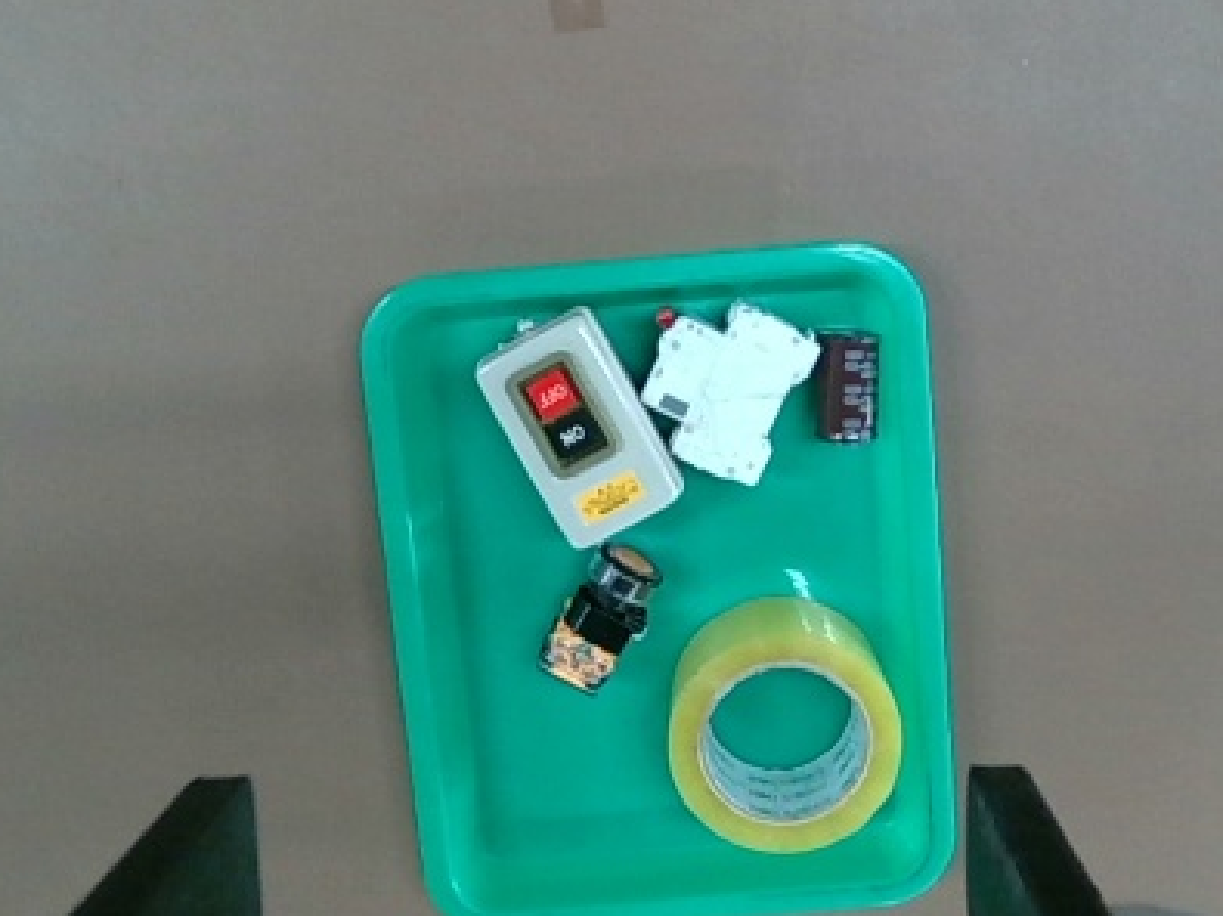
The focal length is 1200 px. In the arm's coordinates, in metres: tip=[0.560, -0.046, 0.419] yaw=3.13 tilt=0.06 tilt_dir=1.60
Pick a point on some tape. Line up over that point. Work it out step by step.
Tape: pixel (778, 809)
Going straight down, the gripper lands at: (670, 350)
Error right in the picture ≈ 0.048 m
Error up in the picture ≈ -0.224 m
Picture right, in the arm's axes = (cos(yaw), sin(yaw)) = (cos(3.13), sin(3.13)) = (-1.000, 0.012)
Picture up, in the arm's axes = (-sin(yaw), cos(yaw)) = (-0.012, -1.000)
Move = error right * picture right + error up * picture up = 0.048 * (-1.000, 0.012) + (-0.224) * (-0.012, -1.000) = (-0.045, 0.225) m
Target = tip + move = (0.560, -0.046) + (-0.045, 0.225) = (0.515, 0.179) m
Distance to move = sqrt((-0.045)^2 + 0.225^2) = 0.229 m
Lined up before moving (within 0.02 m)? 0.229 >= 0.02, so no
